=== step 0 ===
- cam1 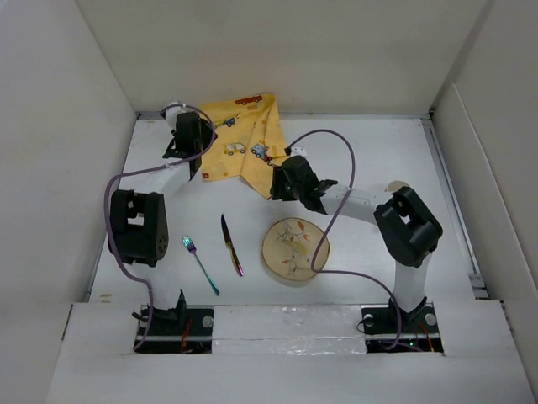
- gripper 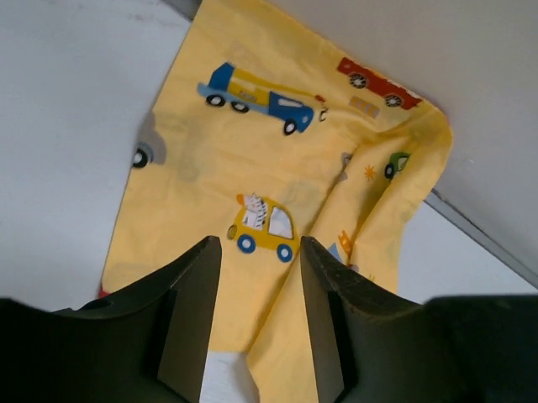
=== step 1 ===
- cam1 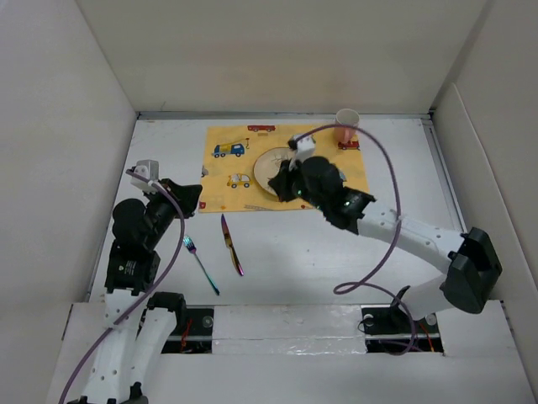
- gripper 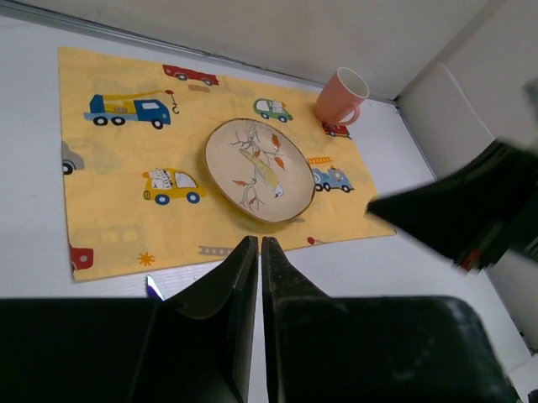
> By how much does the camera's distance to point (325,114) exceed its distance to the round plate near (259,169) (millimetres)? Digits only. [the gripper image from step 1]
149
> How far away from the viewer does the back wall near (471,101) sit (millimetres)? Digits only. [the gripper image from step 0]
348
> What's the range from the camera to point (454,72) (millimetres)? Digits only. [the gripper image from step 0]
324
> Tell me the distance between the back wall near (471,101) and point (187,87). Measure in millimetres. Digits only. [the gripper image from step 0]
294
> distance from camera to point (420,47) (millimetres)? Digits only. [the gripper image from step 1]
832
